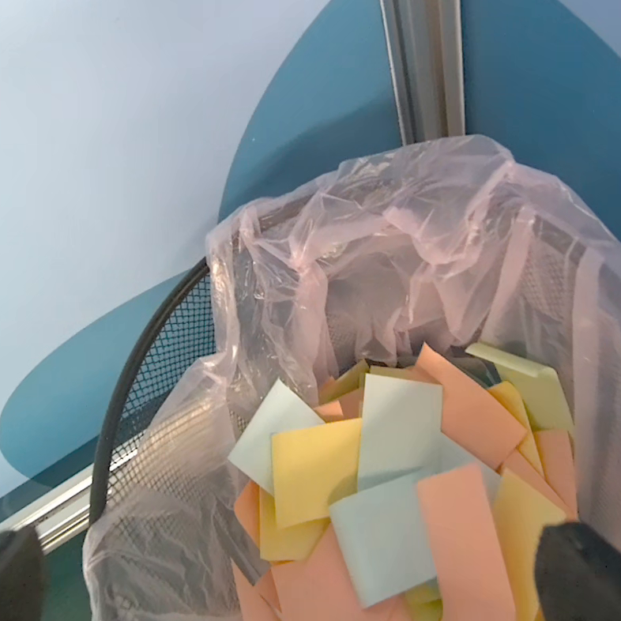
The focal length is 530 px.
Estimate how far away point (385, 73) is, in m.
0.366
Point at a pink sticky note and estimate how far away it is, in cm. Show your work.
Location: (455, 501)
Endpoints: (433, 559), (500, 547)
Span in the image = sqrt((500 - 433)^2 + (559 - 547)^2) = 68 px
True span: about 3.5 cm
Distance from the camera = focal length * true span / span in the image = 530 * 3.5 / 68 = 27.3 cm
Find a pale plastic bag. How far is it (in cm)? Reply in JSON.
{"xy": [445, 247], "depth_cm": 24.6}
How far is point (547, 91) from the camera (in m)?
0.287
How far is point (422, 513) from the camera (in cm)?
29.9
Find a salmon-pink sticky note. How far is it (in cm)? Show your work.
Location: (481, 425)
Endpoints: (442, 431), (478, 385)
Span in the image = sqrt((478 - 442)^2 + (431 - 385)^2) = 58 px
True span: about 3.4 cm
Distance from the camera = focal length * true span / span in the image = 530 * 3.4 / 58 = 31.1 cm
